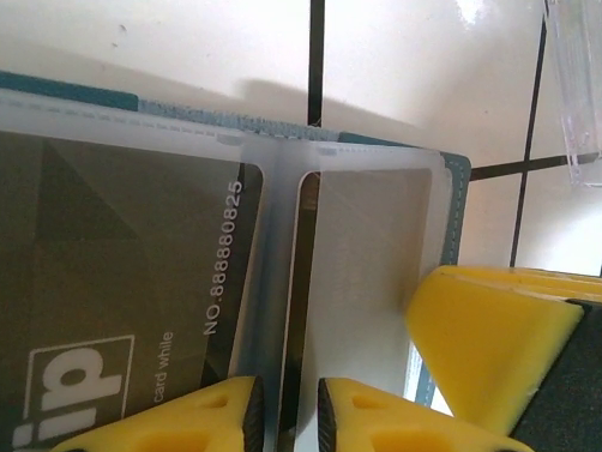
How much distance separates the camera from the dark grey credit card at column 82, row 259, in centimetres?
Estimated at 6.3 centimetres.

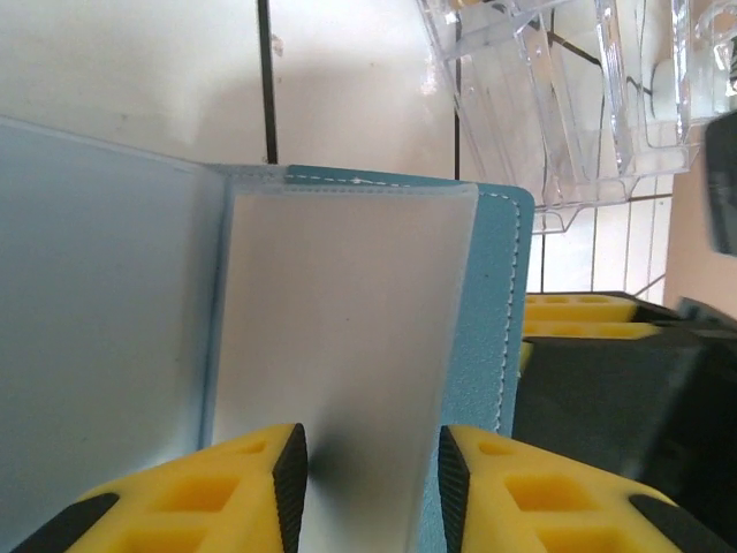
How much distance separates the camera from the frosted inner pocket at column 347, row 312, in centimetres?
Estimated at 8.9 centimetres.

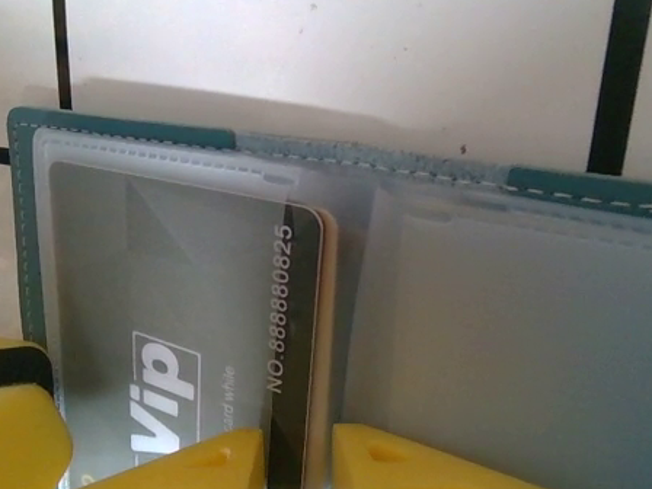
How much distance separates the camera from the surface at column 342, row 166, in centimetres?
Estimated at 8.1 centimetres.

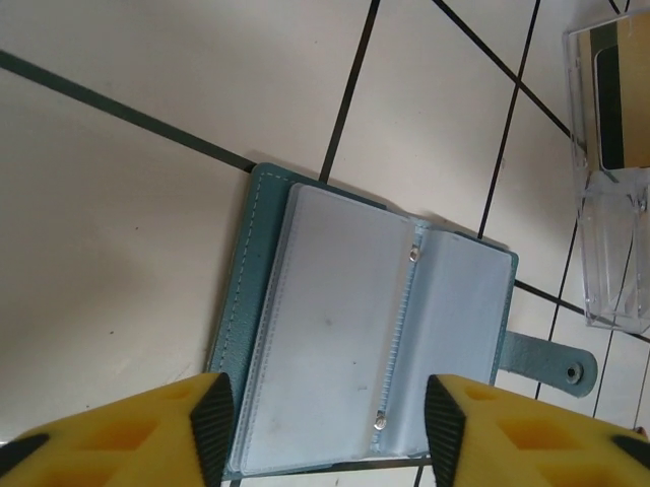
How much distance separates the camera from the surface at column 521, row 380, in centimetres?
Estimated at 24.0 centimetres.

